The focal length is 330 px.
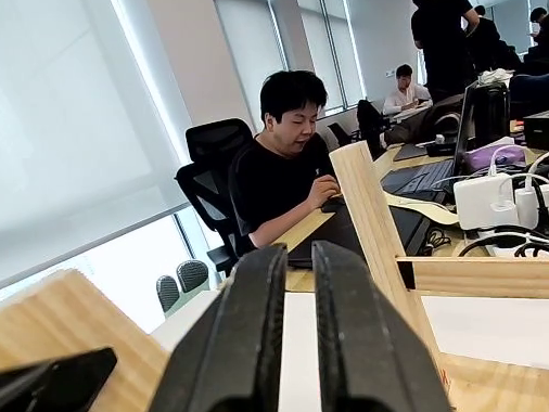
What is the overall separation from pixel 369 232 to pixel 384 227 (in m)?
0.012

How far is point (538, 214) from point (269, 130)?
874 millimetres

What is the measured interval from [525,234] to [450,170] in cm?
58.2

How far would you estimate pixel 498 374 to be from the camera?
0.881 feet

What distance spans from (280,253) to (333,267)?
0.052ft

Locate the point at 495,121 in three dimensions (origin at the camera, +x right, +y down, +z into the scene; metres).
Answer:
(0.631, -0.240, 0.922)

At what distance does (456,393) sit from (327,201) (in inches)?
29.97

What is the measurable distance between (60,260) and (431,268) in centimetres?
149.2

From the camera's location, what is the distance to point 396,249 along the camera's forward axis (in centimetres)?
24.2

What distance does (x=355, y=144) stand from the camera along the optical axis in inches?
9.57

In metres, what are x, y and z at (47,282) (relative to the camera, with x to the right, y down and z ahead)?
(-0.091, 0.031, 0.138)

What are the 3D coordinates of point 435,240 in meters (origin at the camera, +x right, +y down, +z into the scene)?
(0.285, 0.060, 0.561)

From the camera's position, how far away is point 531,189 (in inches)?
17.51

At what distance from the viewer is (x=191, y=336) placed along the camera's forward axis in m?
0.063

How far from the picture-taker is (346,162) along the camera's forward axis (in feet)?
0.791

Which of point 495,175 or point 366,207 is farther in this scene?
point 495,175

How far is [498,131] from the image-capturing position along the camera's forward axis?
929 millimetres

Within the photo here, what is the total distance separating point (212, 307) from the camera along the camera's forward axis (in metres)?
0.068

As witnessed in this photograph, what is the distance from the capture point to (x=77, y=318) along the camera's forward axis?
139mm
